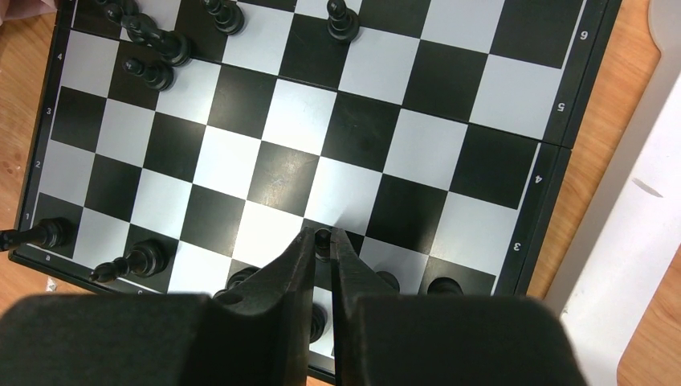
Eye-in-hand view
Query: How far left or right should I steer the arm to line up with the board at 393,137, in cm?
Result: 3.3 centimetres to the right, approximately.
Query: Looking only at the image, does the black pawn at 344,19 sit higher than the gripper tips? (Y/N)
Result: Y.
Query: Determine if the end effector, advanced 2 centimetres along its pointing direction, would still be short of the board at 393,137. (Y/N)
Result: Y.
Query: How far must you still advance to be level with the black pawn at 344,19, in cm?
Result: Still 7.8 centimetres.
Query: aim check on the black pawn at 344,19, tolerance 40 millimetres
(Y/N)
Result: N.
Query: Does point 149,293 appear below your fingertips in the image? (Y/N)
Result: Y.
